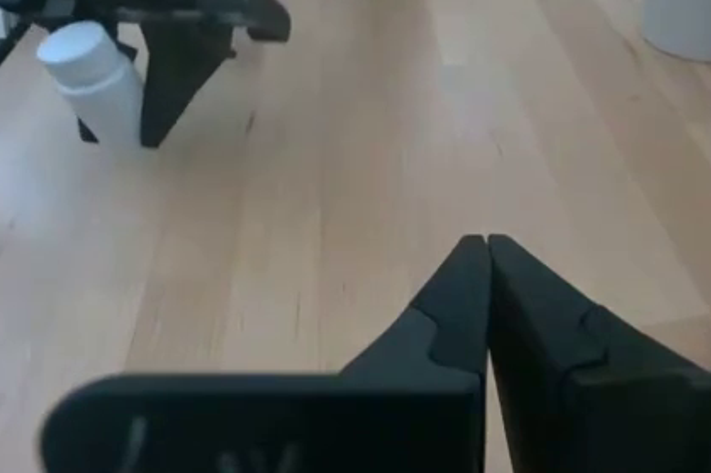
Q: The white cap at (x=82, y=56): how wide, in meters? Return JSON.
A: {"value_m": 0.03}
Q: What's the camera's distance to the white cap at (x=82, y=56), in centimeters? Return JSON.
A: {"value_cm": 29}
